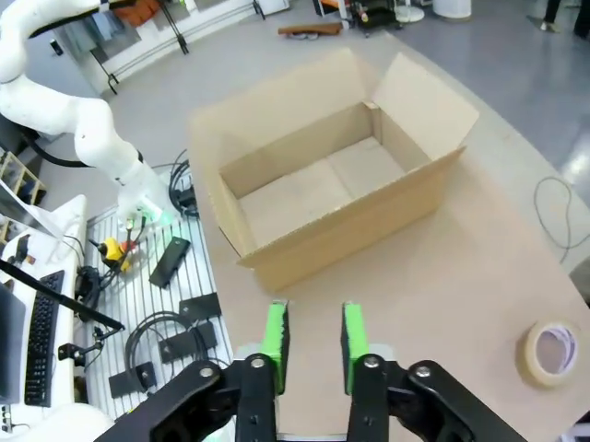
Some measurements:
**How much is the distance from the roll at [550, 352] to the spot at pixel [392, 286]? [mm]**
302 millimeters

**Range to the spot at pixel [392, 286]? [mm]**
546 millimeters

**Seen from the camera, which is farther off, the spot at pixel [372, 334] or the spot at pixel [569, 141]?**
the spot at pixel [569, 141]

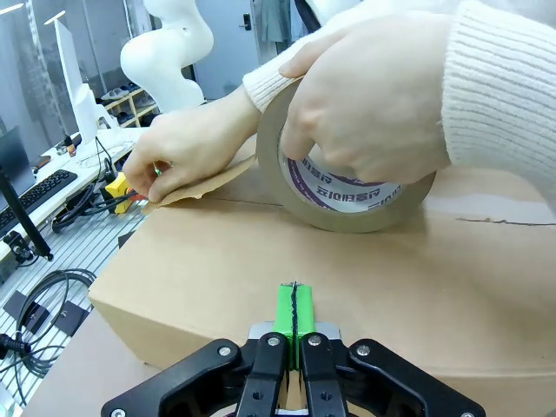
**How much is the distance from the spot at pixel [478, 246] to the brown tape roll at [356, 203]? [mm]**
91 millimeters

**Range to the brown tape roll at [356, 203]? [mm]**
215 millimeters

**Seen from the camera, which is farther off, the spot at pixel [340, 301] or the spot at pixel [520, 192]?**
the spot at pixel [520, 192]

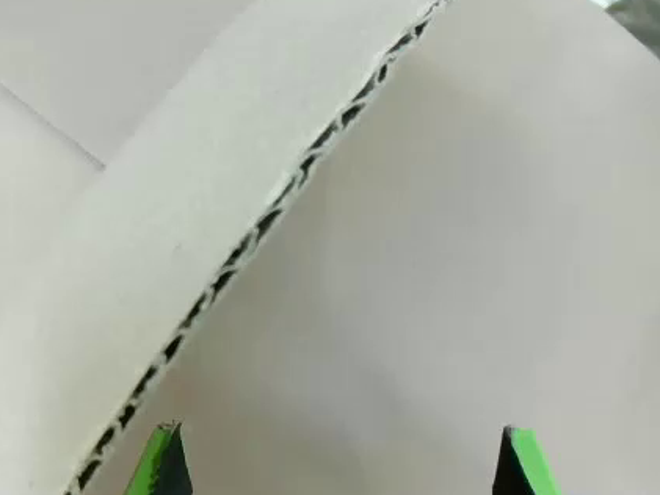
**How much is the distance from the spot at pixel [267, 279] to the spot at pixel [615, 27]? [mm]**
277 millimeters

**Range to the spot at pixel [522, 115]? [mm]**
295 millimeters

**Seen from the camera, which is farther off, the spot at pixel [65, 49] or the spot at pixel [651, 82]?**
the spot at pixel [651, 82]

